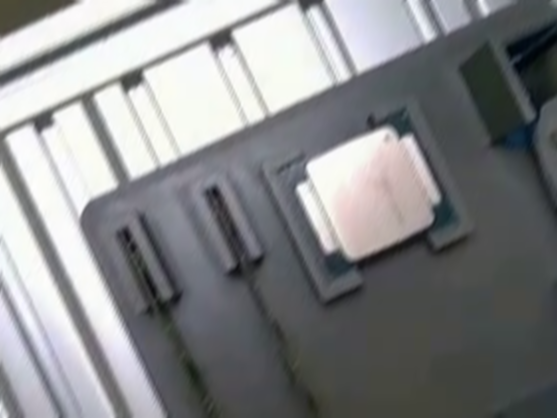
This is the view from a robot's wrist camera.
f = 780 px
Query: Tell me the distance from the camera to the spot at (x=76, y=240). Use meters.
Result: 0.31
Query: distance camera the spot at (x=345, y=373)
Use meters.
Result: 0.30
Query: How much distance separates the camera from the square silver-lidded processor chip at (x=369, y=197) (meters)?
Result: 0.30
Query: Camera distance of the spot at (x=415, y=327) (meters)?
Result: 0.31
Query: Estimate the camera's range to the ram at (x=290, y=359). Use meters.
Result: 0.30
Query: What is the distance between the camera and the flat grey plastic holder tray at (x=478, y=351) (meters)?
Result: 0.31
